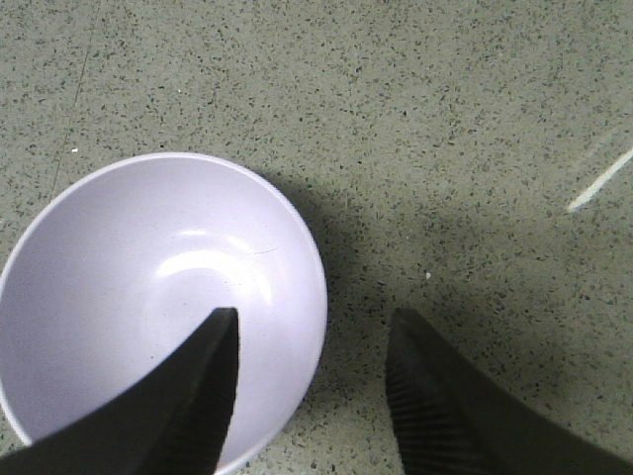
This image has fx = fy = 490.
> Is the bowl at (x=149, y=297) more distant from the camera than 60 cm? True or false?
False
